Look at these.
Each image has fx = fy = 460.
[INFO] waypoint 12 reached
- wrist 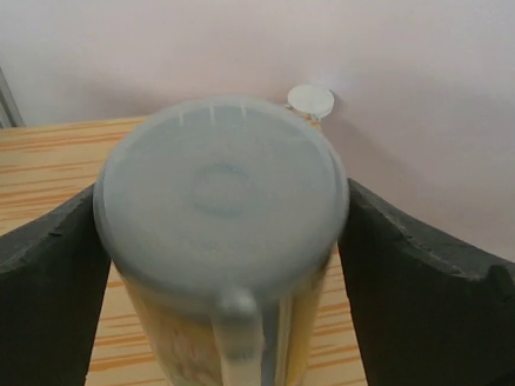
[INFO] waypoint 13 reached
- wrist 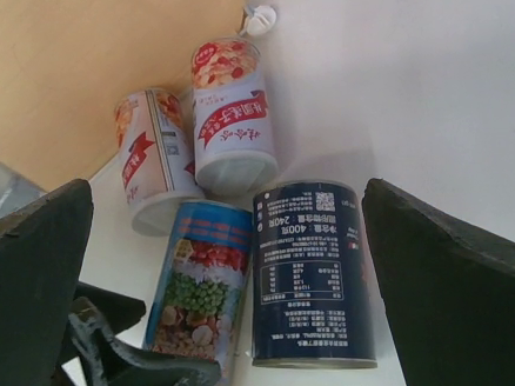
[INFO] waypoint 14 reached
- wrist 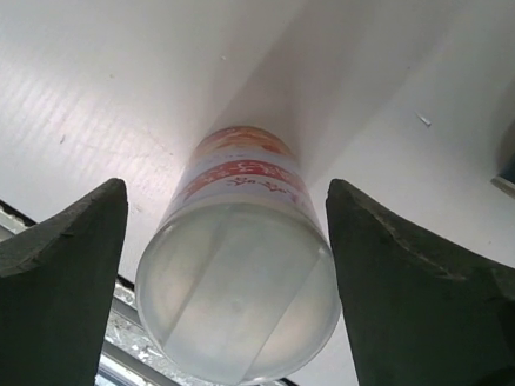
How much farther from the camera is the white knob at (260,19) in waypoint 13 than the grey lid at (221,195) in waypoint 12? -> 34.3cm.
